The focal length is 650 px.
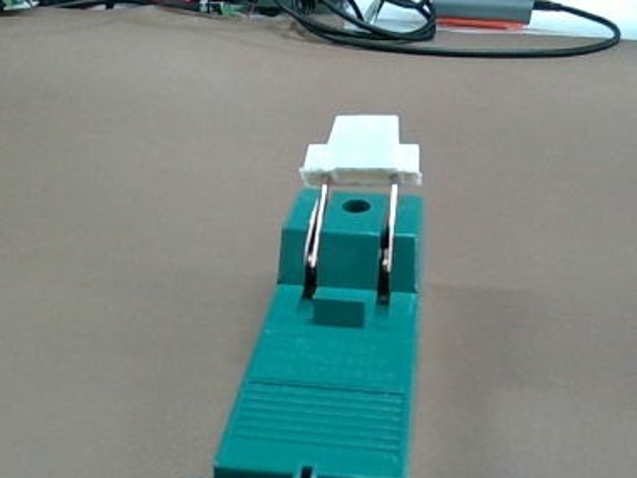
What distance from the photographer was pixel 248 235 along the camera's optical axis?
28.5 centimetres

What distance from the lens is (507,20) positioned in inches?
23.79

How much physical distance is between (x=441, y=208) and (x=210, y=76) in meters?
0.241

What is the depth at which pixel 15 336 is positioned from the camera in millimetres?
230

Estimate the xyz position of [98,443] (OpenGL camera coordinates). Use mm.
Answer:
(-63, -59, -187)

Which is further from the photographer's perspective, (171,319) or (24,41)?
(24,41)

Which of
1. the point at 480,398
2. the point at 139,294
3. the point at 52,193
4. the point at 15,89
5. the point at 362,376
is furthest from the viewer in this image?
the point at 15,89

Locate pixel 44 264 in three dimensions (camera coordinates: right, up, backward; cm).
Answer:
(-11.0, -1.1, -27.1)

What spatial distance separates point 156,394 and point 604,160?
0.873 ft

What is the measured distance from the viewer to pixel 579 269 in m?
0.255

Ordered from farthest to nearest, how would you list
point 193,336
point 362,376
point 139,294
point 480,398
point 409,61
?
point 409,61, point 139,294, point 193,336, point 480,398, point 362,376

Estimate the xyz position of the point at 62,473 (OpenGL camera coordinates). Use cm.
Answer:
(-7.0, -6.4, -17.7)

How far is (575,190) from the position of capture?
12.38 inches

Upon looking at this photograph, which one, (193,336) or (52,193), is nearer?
(193,336)

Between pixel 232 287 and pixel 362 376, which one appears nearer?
pixel 362 376

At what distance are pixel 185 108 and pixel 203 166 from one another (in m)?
0.092

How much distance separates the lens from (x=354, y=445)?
5.67 inches

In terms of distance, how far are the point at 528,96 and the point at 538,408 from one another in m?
0.295

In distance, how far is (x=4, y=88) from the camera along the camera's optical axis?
1.515 feet

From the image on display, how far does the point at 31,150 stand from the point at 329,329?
25.8cm

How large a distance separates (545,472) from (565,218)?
5.94 inches

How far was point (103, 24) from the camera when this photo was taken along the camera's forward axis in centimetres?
61.2

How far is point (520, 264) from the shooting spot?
0.850ft
